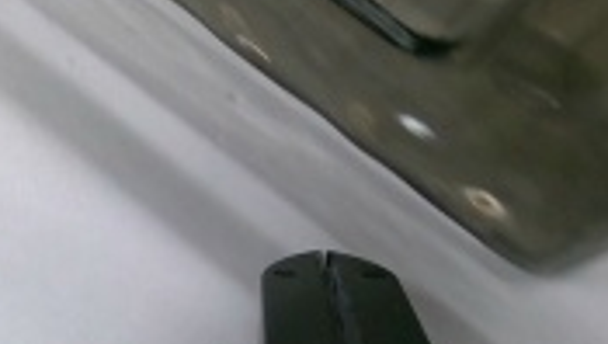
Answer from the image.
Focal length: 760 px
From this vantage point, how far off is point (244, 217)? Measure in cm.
11.6
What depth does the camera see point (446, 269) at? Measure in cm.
11.9
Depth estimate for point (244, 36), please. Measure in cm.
11.9
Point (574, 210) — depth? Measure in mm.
99
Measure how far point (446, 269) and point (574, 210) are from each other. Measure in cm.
2.5
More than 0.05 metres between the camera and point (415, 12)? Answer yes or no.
yes
